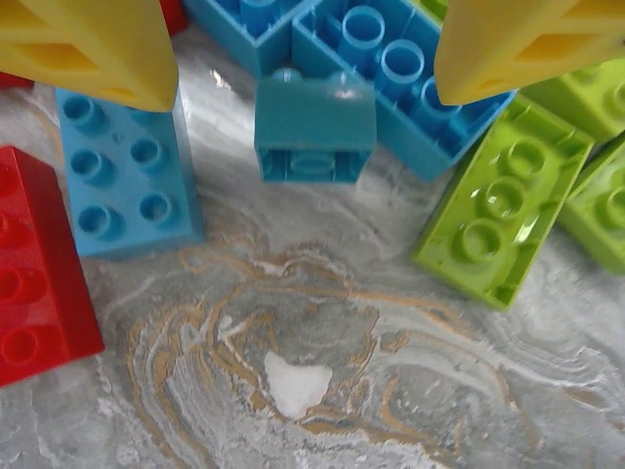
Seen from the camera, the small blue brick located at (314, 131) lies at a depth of 0.098 m.
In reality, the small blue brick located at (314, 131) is 0.031 m wide.
